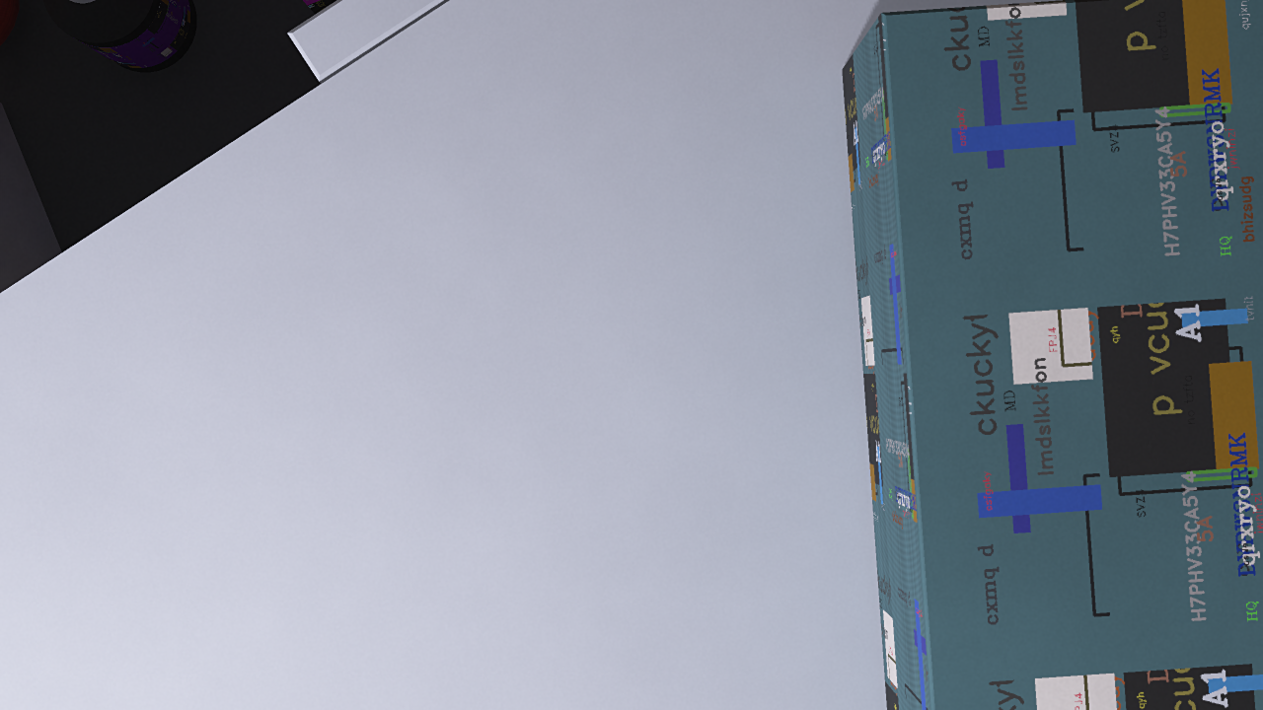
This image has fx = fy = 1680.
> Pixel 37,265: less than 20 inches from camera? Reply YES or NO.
NO
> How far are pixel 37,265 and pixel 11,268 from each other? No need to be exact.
2 inches
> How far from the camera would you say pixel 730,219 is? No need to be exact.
16 inches
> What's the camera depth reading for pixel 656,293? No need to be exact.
16 inches
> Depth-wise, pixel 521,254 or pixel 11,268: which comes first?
Pixel 521,254
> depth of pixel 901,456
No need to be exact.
14 inches
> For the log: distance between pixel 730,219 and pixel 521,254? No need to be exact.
2 inches
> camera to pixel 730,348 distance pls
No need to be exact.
16 inches
